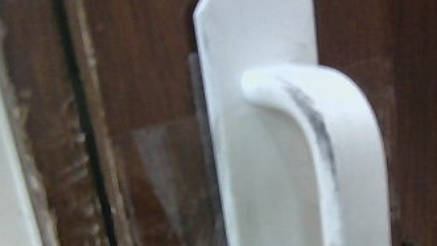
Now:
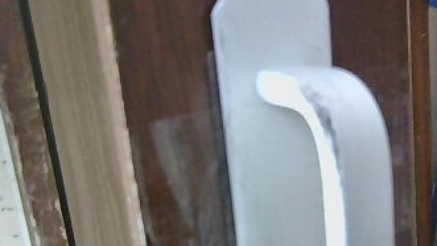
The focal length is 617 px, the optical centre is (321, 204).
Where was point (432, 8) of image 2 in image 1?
out of view
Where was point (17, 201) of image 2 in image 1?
out of view
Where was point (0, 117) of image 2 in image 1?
[21, 178]
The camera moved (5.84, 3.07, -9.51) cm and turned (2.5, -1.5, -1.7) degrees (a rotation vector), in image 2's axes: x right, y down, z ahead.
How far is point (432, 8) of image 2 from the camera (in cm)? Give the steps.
Match in image 1: out of view, so can't triangulate
Estimated depth ≈ 31.5 cm
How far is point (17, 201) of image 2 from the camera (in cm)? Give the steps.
Match in image 1: out of view, so can't triangulate
Estimated depth ≈ 23.8 cm
